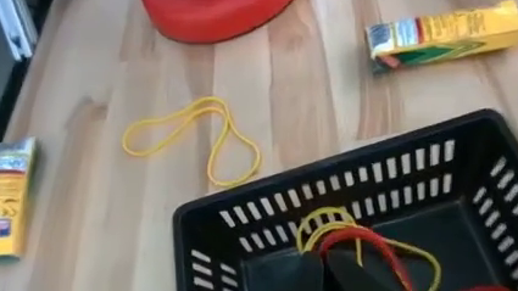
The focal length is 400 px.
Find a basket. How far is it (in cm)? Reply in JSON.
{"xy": [443, 185], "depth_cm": 20.4}
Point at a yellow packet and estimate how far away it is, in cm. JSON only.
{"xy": [423, 39], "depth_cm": 24.7}
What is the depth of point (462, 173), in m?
0.20
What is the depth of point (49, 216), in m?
0.28
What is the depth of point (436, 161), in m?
0.20
